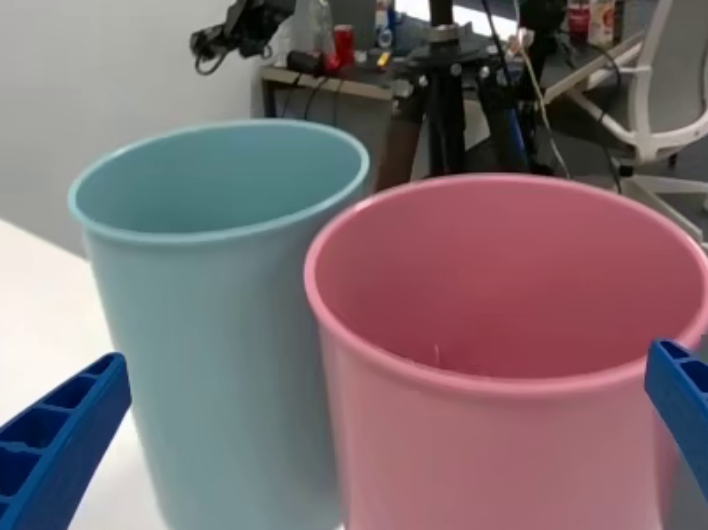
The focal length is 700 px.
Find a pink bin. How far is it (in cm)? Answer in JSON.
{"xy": [499, 481], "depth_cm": 23.1}
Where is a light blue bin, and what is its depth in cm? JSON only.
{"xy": [213, 342], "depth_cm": 34.2}
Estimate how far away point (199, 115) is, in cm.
181.6
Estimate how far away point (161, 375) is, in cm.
35.8
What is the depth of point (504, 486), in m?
0.23
